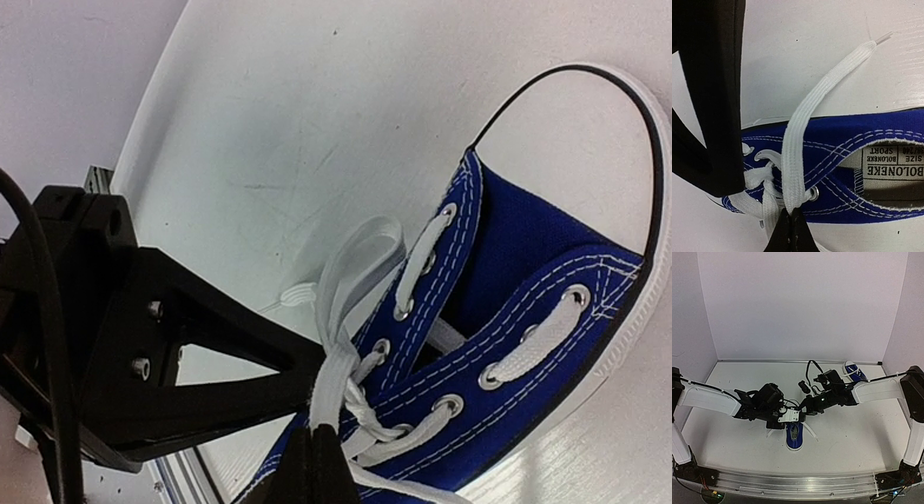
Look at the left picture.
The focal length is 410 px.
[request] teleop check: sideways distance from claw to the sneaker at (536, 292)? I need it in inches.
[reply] 2.4 in right.
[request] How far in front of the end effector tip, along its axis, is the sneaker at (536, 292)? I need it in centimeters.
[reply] The sneaker at (536, 292): 2.3 cm.
